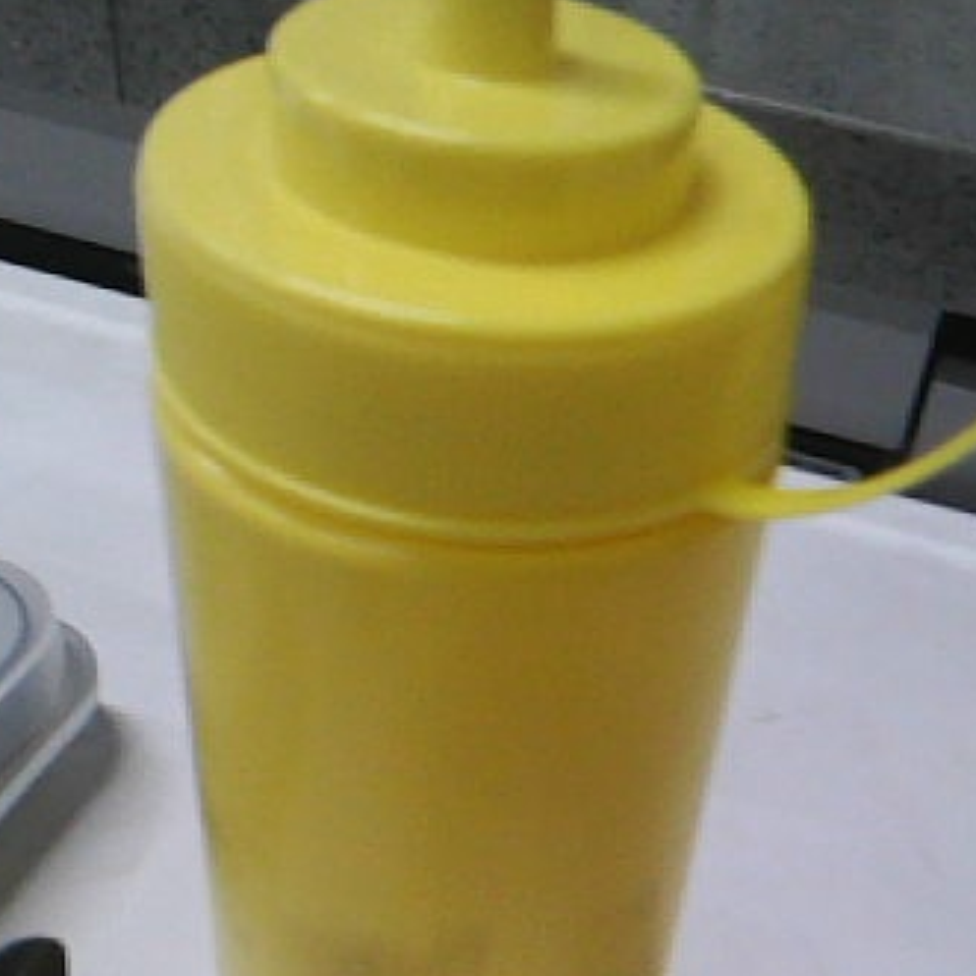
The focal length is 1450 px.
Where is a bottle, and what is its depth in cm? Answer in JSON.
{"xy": [467, 650], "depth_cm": 12.8}
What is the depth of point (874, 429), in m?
0.398
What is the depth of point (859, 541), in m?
0.376
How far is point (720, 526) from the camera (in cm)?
13.1
